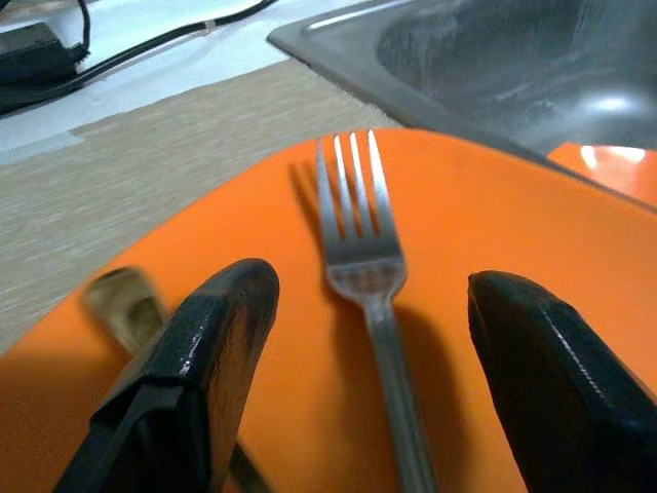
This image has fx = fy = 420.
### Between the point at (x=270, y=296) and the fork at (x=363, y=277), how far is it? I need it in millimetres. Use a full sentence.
The 3D distance between the fork at (x=363, y=277) and the point at (x=270, y=296) comes to 38 mm.

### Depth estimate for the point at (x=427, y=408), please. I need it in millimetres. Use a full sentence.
The range from the camera to the point at (x=427, y=408) is 105 mm.

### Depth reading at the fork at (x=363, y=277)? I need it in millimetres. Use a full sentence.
Looking through the camera, the fork at (x=363, y=277) is about 132 mm away.

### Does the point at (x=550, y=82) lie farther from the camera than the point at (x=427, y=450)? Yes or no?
yes

